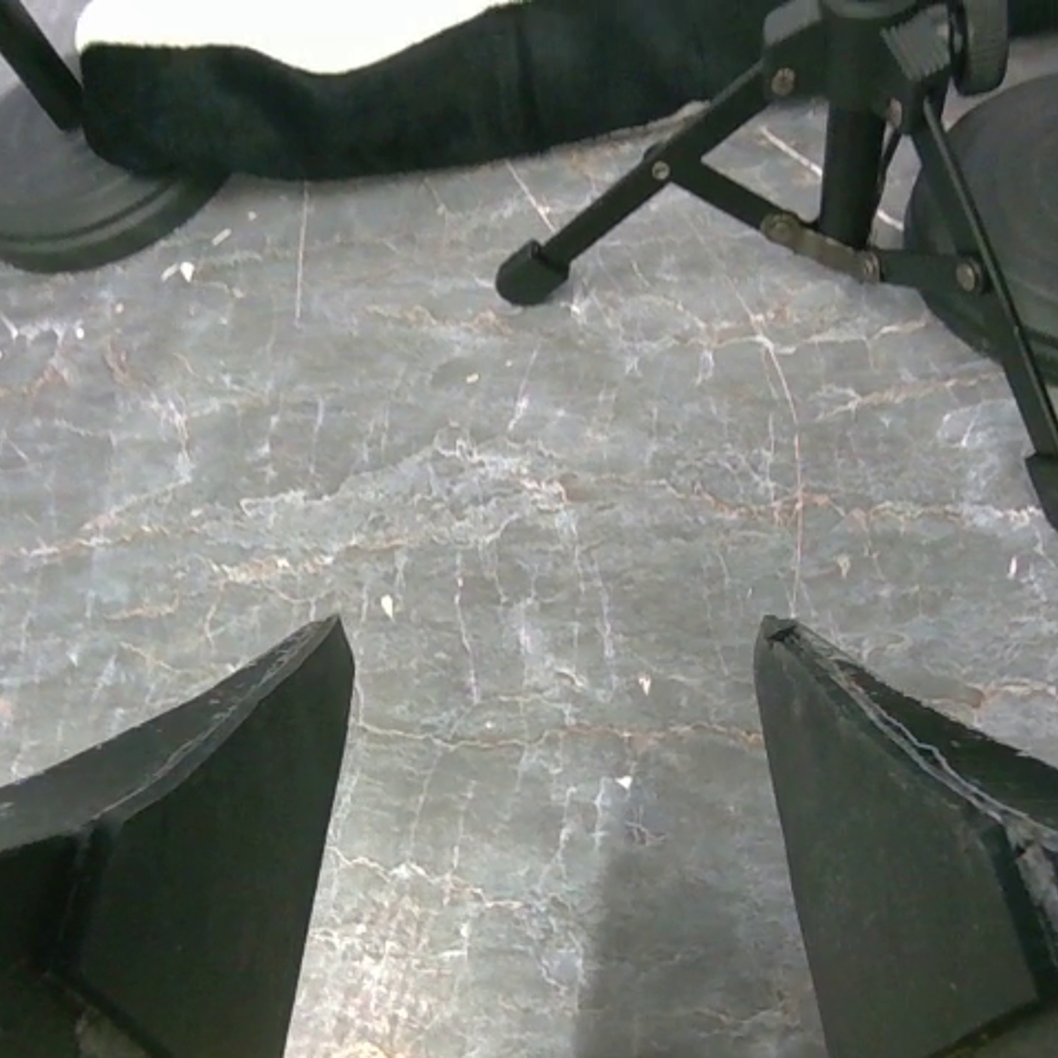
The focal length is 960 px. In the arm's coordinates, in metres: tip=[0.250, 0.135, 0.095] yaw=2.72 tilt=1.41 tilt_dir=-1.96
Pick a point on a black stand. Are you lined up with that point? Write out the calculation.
Black stand: pixel (62, 214)
Spot straight below the gripper: (623, 780)
Error right in the image ≈ -0.189 m
Error up in the image ≈ 0.204 m
Image right, in the arm's axes = (cos(yaw), sin(yaw)) = (cos(2.72), sin(2.72)) = (-0.912, 0.409)
Image up, in the arm's axes = (-sin(yaw), cos(yaw)) = (-0.409, -0.912)
Move = error right × image right + error up × image up = -0.189 × (-0.912, 0.409) + 0.204 × (-0.409, -0.912) = (0.089, -0.263) m
Target = tip + move = (0.250, 0.135) + (0.089, -0.263) = (0.339, -0.128) m
Distance to move = √(0.089² + (-0.263)²) = 0.278 m
Lined up (within 0.02 m)? 0.278 ≥ 0.02, so no
